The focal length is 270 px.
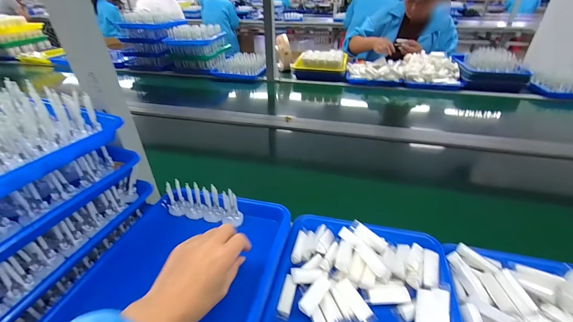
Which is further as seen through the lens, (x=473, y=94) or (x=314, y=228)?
(x=473, y=94)

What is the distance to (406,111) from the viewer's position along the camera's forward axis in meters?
1.629

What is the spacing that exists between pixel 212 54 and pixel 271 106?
0.373 m

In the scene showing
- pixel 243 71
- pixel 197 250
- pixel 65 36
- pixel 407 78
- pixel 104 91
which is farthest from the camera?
pixel 243 71

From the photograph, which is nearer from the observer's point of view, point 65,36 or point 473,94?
point 65,36

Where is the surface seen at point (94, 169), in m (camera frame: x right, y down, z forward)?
(-0.284, 0.012, 0.402)

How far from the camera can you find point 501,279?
0.381m

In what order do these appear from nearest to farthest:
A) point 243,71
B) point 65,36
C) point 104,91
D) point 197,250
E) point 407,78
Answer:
point 197,250, point 65,36, point 104,91, point 407,78, point 243,71

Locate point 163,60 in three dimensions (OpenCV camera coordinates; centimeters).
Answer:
(-61.1, -49.5, 134.4)

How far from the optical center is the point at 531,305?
350mm

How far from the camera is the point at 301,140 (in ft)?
4.504

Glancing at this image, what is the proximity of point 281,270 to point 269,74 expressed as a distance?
99.7 cm

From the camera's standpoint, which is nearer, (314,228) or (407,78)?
(314,228)

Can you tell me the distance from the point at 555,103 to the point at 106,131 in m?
1.477

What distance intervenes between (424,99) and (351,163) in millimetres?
433

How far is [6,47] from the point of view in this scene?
4.749 ft

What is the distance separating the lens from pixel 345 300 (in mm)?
376

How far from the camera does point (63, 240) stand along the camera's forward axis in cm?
38.2

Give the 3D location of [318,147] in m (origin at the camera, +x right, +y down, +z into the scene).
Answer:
(0.163, -0.068, 1.369)

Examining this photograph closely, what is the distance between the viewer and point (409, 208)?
3.088ft

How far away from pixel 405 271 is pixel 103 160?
492mm

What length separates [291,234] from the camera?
464mm

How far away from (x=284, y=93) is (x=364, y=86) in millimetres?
436
